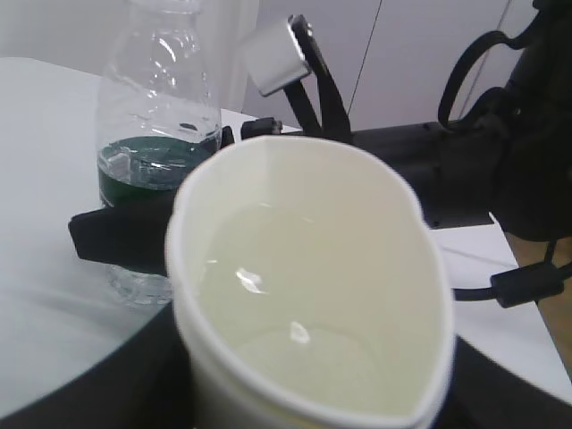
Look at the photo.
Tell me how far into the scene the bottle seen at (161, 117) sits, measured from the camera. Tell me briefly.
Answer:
From the viewpoint of this photo, the bottle seen at (161, 117) is 0.185 metres away.
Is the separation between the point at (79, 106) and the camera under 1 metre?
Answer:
Yes
